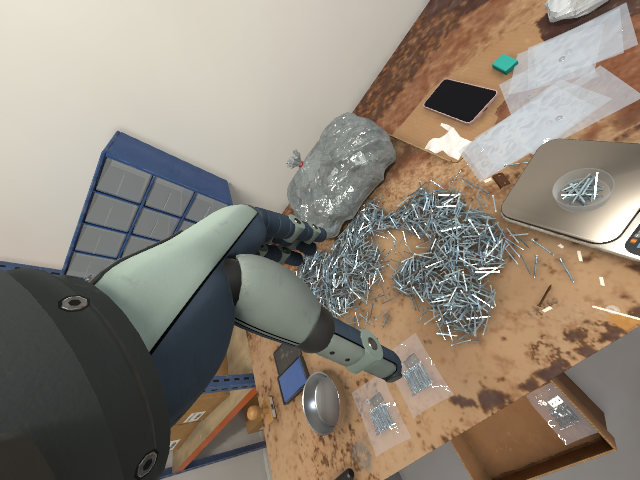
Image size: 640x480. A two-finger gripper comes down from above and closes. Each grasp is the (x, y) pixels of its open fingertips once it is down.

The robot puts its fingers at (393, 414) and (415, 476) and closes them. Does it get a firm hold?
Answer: No

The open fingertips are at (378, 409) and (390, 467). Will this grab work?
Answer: No

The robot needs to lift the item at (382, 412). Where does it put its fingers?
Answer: [[377, 390], [392, 444]]

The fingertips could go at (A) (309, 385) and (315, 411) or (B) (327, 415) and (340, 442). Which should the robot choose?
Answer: B

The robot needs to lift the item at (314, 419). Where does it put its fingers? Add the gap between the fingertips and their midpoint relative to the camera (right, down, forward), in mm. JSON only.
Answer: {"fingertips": [[318, 365], [320, 390]], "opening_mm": 53, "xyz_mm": [-2, 329, 578]}

